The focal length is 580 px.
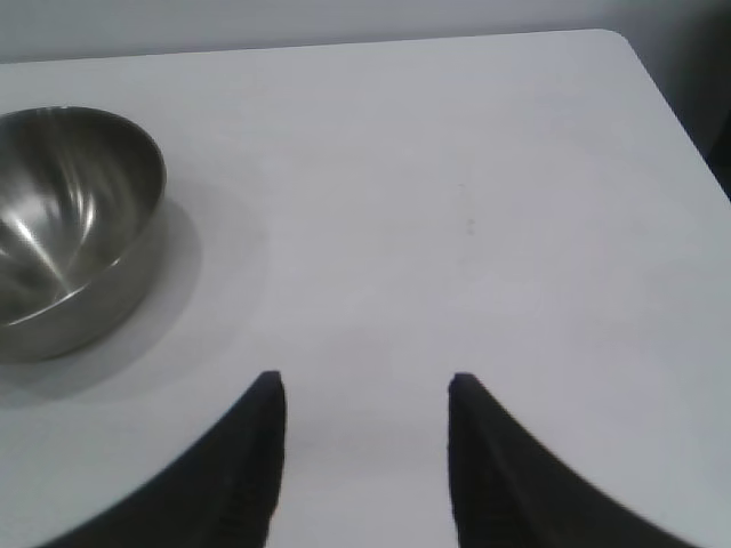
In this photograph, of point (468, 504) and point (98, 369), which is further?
point (98, 369)

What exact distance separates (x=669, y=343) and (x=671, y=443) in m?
0.069

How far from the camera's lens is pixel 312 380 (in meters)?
0.374

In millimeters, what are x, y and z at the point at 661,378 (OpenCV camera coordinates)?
(176, 71, 357)

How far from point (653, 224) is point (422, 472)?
25.7cm

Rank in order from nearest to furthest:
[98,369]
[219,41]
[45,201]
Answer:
[98,369]
[45,201]
[219,41]

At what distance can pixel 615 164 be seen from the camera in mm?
485

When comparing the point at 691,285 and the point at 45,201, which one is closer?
the point at 691,285

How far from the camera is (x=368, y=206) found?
0.476m

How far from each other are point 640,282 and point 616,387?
0.087 metres

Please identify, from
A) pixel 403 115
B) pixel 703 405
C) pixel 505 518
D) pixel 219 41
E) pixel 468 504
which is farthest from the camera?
pixel 219 41

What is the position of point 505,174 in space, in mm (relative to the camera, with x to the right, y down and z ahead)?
(113, -73, 488)

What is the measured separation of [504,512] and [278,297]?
0.349m

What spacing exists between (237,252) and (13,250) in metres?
0.172

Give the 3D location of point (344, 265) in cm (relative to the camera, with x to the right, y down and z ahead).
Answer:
(-1.9, 0.3, 43.6)

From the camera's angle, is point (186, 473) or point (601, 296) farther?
point (601, 296)

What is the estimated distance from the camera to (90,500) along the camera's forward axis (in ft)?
1.096

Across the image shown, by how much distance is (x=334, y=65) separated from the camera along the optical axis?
2.041ft

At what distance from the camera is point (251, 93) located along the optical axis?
0.599 m

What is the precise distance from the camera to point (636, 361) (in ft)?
1.199

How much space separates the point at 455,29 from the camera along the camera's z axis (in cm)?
65.9

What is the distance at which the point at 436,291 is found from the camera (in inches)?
16.26

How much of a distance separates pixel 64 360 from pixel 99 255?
0.309ft
